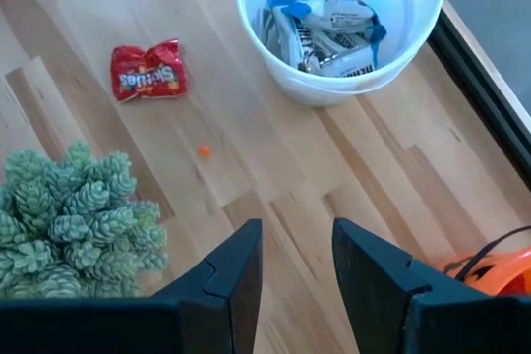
- If this image were projected onto a see-through screen, is the orange plastic bucket at pixel [515, 273] on the right or left for viewers behind the screen?
- Left
- Where, left or right, would the orange plastic bucket at pixel [515, 273] be in a left-right mirrored copy of the picture?
- Left
